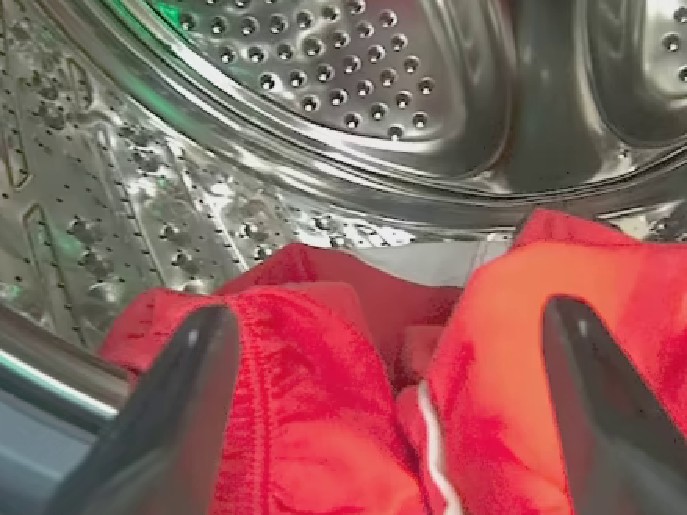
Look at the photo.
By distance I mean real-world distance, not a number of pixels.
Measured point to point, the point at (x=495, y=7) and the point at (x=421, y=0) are 0.037 m apart.
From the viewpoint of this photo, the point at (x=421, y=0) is 0.379 m away.
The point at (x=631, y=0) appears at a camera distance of 0.350 m.
